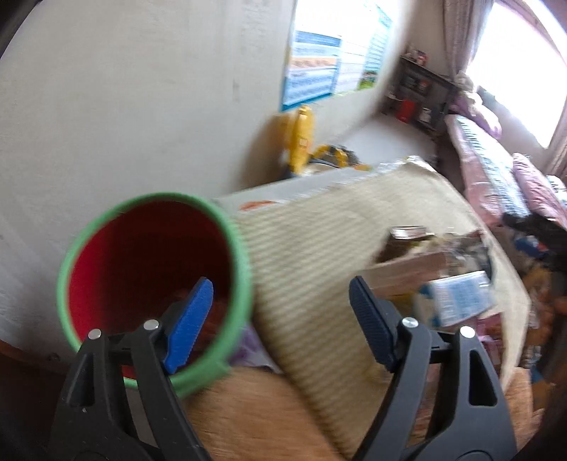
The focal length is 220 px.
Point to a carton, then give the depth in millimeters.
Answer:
[457,298], 151 millimeters

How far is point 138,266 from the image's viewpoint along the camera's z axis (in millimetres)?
298

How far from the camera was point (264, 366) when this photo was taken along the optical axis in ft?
0.622

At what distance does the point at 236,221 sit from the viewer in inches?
11.01

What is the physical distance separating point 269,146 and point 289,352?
651 millimetres

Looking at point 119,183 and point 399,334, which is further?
point 119,183

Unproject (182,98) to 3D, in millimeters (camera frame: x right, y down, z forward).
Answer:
(-194, -240, 343)

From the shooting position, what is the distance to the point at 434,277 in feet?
0.593

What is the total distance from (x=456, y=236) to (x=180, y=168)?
0.566m

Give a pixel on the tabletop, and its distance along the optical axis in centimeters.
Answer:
[319, 241], 27.8 centimeters

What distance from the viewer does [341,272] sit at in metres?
0.253

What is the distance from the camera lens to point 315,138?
3.229ft

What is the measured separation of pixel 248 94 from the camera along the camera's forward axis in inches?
19.05

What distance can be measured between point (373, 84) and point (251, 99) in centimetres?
128.6

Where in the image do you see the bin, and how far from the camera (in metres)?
[156,284], 0.300 metres

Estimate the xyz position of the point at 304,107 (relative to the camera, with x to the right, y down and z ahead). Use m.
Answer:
(0.074, -0.373, 0.635)

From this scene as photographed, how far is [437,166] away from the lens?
129.2cm

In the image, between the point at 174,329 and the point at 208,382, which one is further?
the point at 208,382

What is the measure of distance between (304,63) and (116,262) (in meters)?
0.731

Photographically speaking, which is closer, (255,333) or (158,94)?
(255,333)
